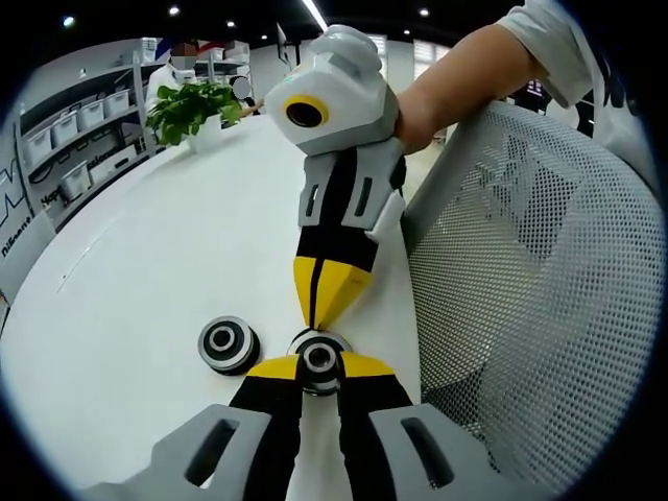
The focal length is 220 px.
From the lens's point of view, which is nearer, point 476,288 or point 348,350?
point 348,350

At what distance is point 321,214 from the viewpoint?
0.472ft

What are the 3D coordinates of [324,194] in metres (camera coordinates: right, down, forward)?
(-0.004, -0.041, 0.145)

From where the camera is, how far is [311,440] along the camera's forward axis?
0.098m

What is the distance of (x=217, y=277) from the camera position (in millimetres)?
200

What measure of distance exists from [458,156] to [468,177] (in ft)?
0.107

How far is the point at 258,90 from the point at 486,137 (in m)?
5.139

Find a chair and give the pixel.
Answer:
(522, 291)

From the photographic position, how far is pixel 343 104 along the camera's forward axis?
98 millimetres

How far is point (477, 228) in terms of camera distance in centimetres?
16.7

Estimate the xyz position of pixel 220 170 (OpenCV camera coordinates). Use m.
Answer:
(-0.257, -0.198, 0.446)

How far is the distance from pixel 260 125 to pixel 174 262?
3.367 ft

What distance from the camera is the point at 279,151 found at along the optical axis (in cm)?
51.1

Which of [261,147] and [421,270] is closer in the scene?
[421,270]

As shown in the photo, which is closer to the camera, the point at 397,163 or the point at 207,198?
the point at 397,163

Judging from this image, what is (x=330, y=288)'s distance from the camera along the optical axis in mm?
134

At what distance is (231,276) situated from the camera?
0.656 ft

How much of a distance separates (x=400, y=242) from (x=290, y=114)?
173 mm
